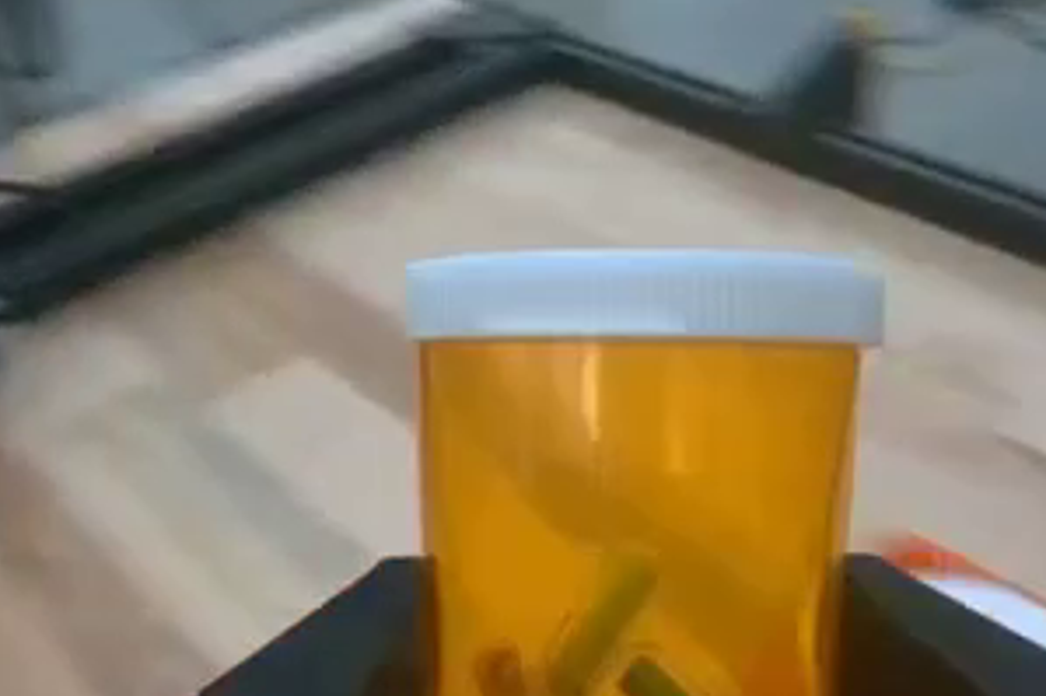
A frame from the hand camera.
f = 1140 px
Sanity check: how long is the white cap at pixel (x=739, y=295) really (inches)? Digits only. 1.5
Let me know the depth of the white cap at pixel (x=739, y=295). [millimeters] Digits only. 86
